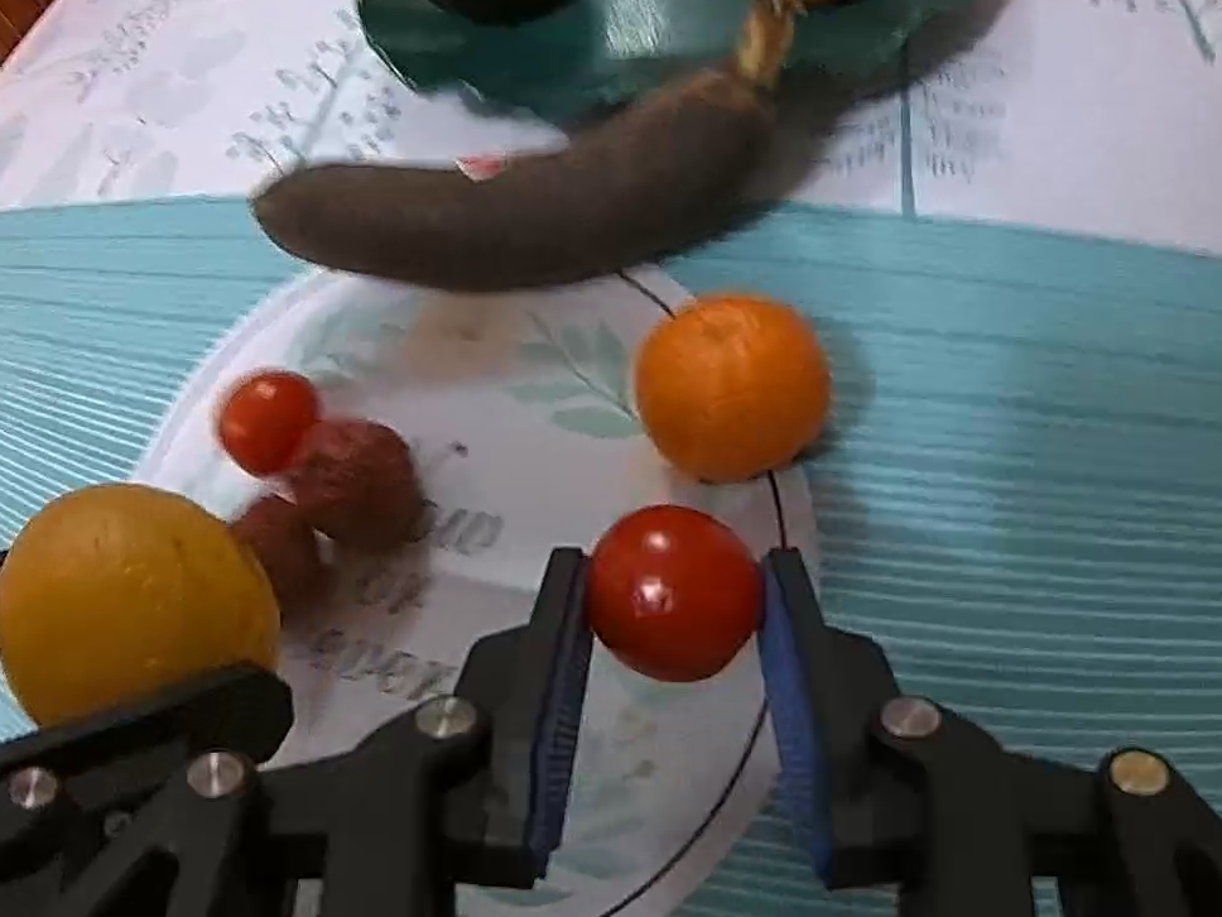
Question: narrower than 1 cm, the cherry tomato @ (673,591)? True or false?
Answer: False

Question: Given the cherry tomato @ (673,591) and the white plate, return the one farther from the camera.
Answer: The white plate is more distant.

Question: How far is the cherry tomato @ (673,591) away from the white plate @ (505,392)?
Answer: Somewhere around 10.0 cm.

